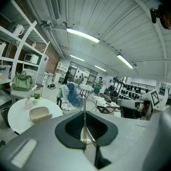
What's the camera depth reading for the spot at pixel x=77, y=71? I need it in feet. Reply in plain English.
14.6 ft, roughly.
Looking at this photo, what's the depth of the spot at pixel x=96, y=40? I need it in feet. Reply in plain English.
It's 4.5 ft away.
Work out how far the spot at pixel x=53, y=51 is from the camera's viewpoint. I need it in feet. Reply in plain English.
It's 8.7 ft away.
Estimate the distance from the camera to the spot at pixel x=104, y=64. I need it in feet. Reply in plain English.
That's 12.2 ft.
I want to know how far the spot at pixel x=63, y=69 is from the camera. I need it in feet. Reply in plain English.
Looks like 14.4 ft.
